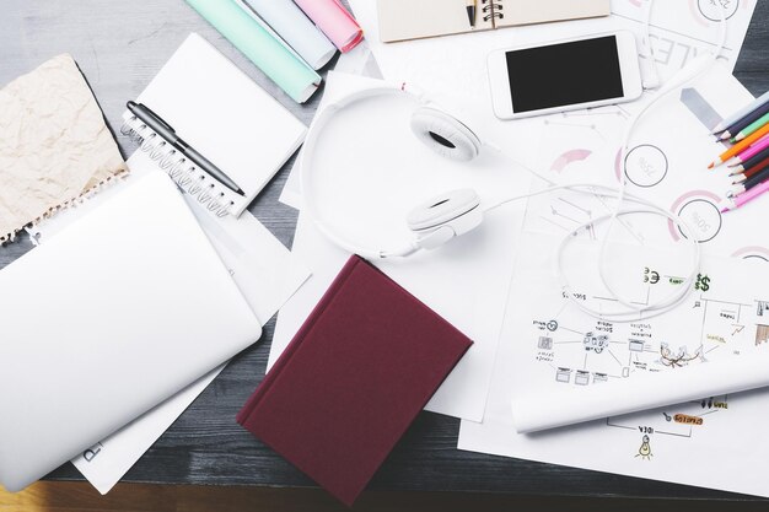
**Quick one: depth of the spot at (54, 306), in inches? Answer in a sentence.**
The spot at (54, 306) lies at roughly 38.2 in from the camera.

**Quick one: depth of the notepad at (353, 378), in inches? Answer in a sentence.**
The notepad at (353, 378) lies at roughly 36.9 in from the camera.

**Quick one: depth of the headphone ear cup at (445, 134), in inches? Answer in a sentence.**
The headphone ear cup at (445, 134) lies at roughly 36.3 in from the camera.

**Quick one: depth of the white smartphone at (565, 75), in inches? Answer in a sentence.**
The white smartphone at (565, 75) lies at roughly 38.0 in from the camera.

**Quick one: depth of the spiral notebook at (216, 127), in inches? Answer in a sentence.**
The spiral notebook at (216, 127) lies at roughly 39.1 in from the camera.

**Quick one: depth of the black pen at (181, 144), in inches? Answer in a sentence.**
The black pen at (181, 144) lies at roughly 38.9 in from the camera.

